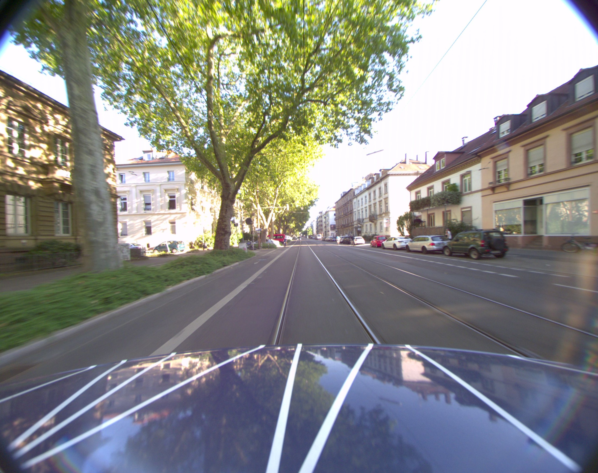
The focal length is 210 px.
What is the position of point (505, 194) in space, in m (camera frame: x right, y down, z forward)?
(16.17, -3.48, 16.52)

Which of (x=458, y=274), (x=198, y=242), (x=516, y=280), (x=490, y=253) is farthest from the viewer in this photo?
(x=198, y=242)

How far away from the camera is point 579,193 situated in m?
12.2

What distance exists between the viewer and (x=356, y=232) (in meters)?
59.3

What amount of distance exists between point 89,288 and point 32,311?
1712 millimetres

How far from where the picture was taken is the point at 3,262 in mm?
10863

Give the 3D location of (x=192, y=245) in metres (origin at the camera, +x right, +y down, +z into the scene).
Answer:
(-15.78, 0.96, 30.74)

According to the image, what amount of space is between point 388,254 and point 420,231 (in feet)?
32.9

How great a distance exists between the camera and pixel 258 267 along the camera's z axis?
469 inches

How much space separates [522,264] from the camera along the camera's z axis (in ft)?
35.3

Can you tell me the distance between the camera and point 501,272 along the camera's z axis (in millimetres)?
9177

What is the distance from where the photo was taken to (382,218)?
39.9m

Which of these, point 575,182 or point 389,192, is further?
point 389,192

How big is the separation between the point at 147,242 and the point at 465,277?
36.0m

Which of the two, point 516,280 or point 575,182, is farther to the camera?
point 575,182

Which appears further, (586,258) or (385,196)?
(385,196)

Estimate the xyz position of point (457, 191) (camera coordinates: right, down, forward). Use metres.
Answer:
(15.97, -4.81, 21.29)

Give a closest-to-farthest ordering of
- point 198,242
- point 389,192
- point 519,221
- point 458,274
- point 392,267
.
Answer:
1. point 458,274
2. point 392,267
3. point 519,221
4. point 198,242
5. point 389,192

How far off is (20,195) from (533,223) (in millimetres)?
32887

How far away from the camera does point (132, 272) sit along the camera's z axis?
6364mm

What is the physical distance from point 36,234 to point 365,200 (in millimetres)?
50128

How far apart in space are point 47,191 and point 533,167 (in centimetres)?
3161

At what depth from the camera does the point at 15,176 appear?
11.4 meters
